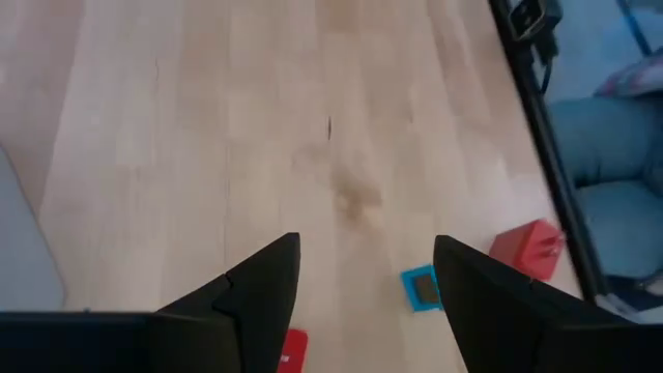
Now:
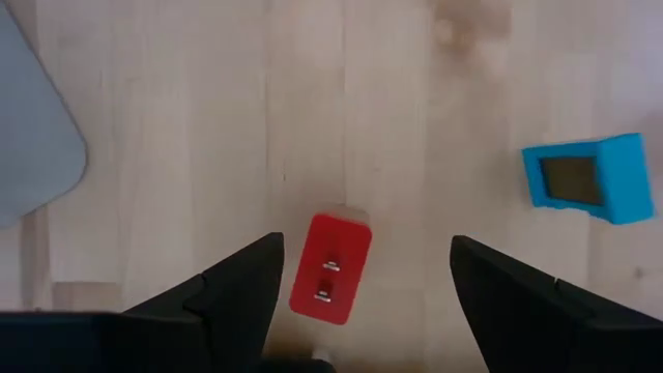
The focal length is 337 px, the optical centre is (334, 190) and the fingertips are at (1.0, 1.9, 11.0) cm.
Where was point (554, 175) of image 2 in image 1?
[420, 288]
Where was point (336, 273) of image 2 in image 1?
[286, 365]
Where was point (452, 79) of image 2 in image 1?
[350, 230]
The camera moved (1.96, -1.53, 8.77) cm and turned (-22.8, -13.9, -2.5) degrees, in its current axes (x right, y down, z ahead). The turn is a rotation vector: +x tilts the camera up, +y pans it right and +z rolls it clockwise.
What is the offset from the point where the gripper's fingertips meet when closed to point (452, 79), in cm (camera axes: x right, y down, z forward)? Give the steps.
Same point in image 1: (350, 230)
Lens distortion: small, but there's too little parallax to triangulate reliably
Depth by eye ≈ 19.2 cm
Right of the camera = (x − centre x) × depth ÷ focal length = (452 − 334) × 19.2 ÷ 337 = 6.7 cm
Down from the camera = (y − centre y) × depth ÷ focal length = (79 − 190) × 19.2 ÷ 337 = -6.3 cm
From the fingertips = (right, down, depth) − fingertips = (6.7, -6.3, 19.2) − (1.0, 1.9, 11.0) = (5.7, -8.2, 8.2) cm
If I closed now, would that point be between the fingertips? no
